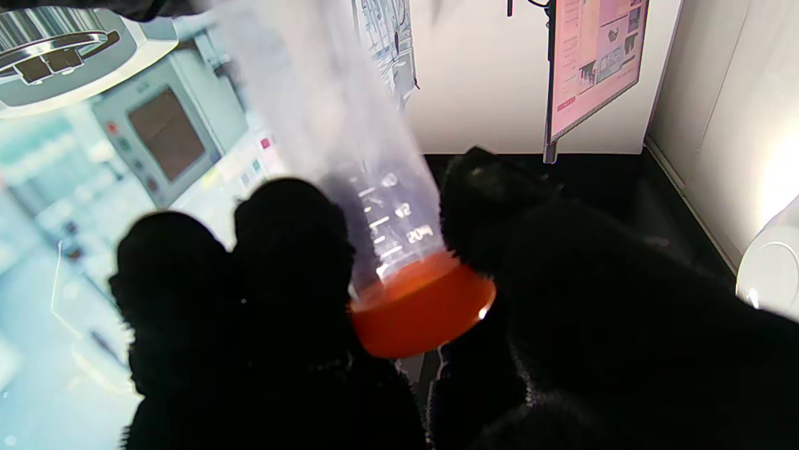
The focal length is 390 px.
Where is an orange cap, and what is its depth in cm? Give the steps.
Position in the image: (419, 308)
Edge pixels: (404, 266), (443, 344)
Span in pixels = √((443 - 404)² + (344 - 266)²) = 87 px
Physical span ≈ 2.2 cm
Depth = focal length · physical span / span in pixels = 390 · 2.2 / 87 = 9.9 cm
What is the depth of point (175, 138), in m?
0.887
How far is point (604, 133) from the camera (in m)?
3.896
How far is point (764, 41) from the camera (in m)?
2.242
